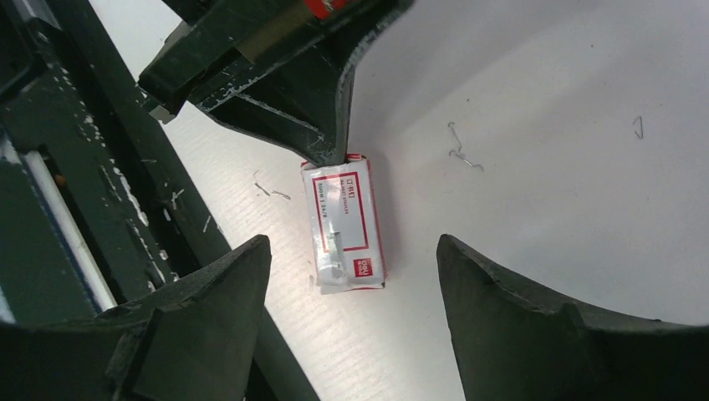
the box at pixel <350, 267> forward distance from tips along the gripper's axis ... 16 millimeters
fingertip-to-box at pixel <350, 267> lateral offset ... 2 millimeters left
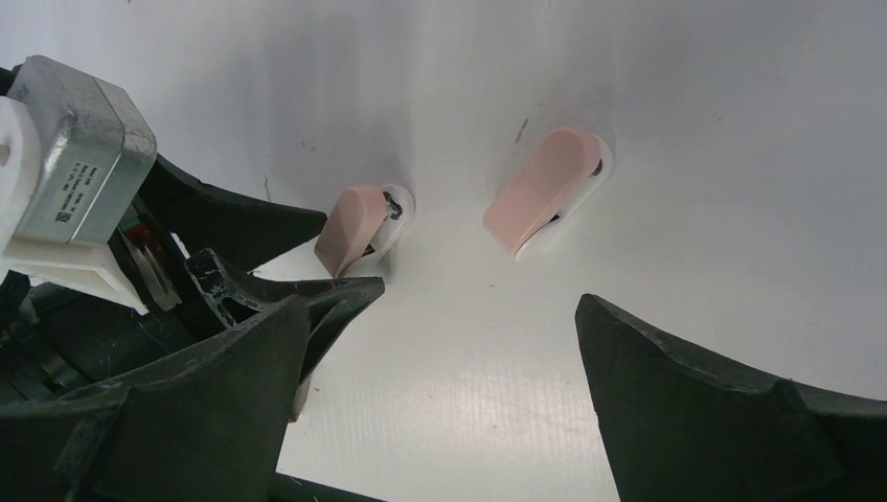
the pink stapler at pixel <568, 167> forward distance from tips along the gripper's axis ... 58 millimeters
fingertip-to-pink stapler at pixel <568, 167> lateral offset ... 51 millimeters right
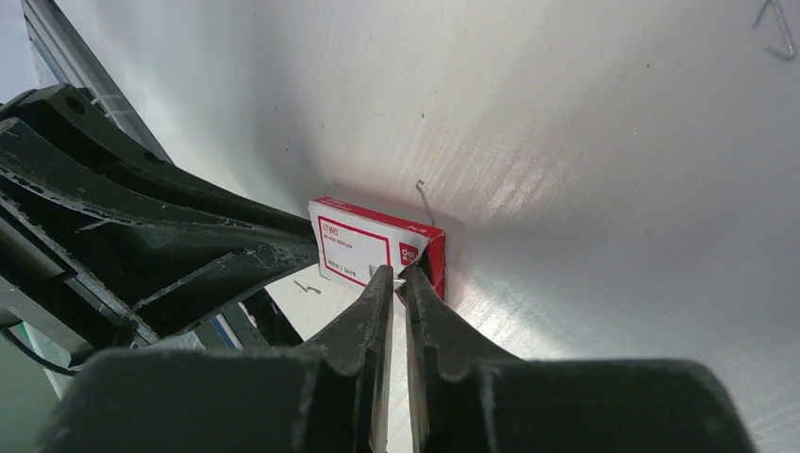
the box at pixel <368, 240> forward distance from tips along the gripper's axis ... 18 millimeters
fingertip-to-box at pixel <368, 240> lateral offset ... 12 millimeters left
